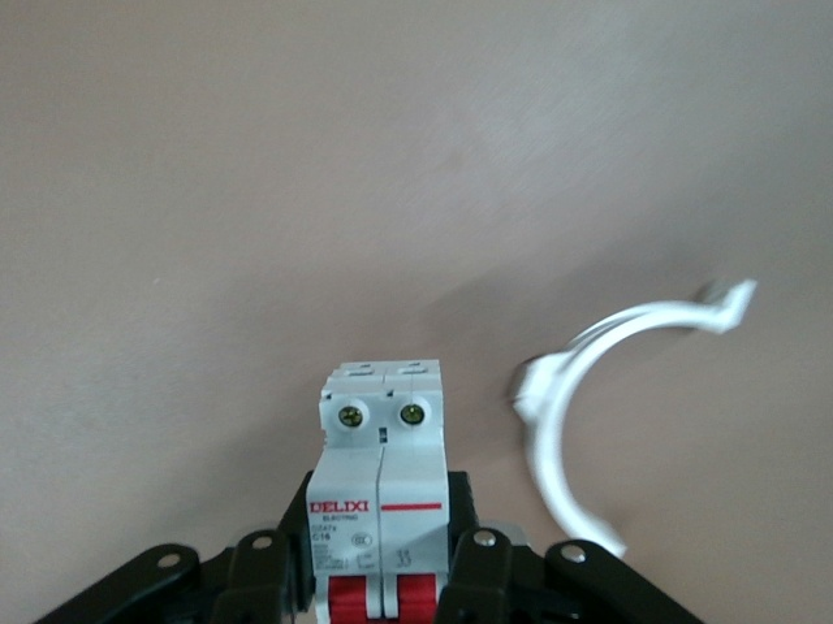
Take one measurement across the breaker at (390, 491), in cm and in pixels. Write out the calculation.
Actual size ≈ 3.6 cm
Edge pixels: (307, 491), (448, 491)
Size in the image = 448 − 307 = 141 px
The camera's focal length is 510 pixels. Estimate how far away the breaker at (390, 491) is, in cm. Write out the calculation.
Depth = focal length × actual size ÷ size in the image = 510 × 3.6 ÷ 141 = 13.0 cm
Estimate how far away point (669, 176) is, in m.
0.226
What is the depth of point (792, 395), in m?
0.242
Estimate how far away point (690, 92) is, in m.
0.221
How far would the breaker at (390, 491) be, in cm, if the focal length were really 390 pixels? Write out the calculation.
Depth = focal length × actual size ÷ size in the image = 390 × 3.6 ÷ 141 = 10.0 cm
